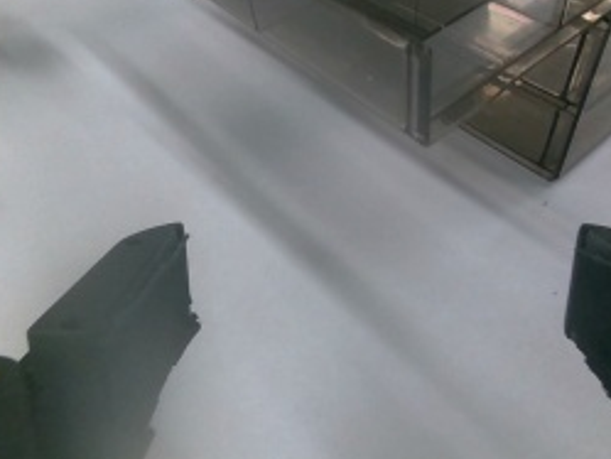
[request] How much more depth does the surface at (x=285, y=96) have than the surface at (x=352, y=381), in inches?
[reply] 3.7
[request] Roughly how far is the surface at (x=352, y=381) from the surface at (x=175, y=249) in the actual scene, in inches?
[reply] 4.0
[request] Does the camera see the surface at (x=558, y=155) from a shorter distance than the surface at (x=52, y=384)? Reply YES or NO.
[reply] NO
[request] Quick one: the surface at (x=175, y=249) or the surface at (x=325, y=295), which is farther out from the camera?
[reply] surface at (x=325, y=295)
[request] How far away from the viewer does the surface at (x=477, y=251) sit, in inches?
[reply] 7.7
[request] Please estimate how far the surface at (x=52, y=384) lies from the surface at (x=477, y=251). Measure in inches.
[reply] 6.3
